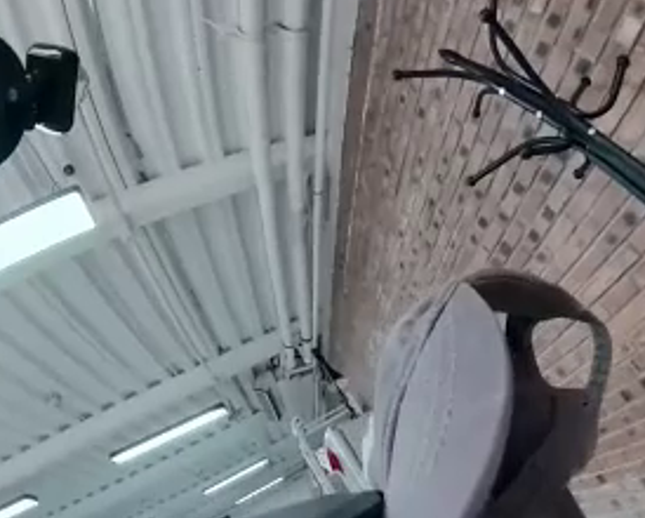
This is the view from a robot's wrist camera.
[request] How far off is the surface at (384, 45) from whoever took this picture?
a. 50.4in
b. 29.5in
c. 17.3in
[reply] a.
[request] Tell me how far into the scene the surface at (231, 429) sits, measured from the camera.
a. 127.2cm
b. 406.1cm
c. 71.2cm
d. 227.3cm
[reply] b.
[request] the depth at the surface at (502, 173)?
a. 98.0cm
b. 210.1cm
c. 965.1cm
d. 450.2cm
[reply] a.
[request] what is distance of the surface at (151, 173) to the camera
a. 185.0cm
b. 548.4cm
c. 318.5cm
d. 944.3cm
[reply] a.
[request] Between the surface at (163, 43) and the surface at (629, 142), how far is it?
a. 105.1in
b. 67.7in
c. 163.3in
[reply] b.
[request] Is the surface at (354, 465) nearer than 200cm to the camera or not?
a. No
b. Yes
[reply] b.
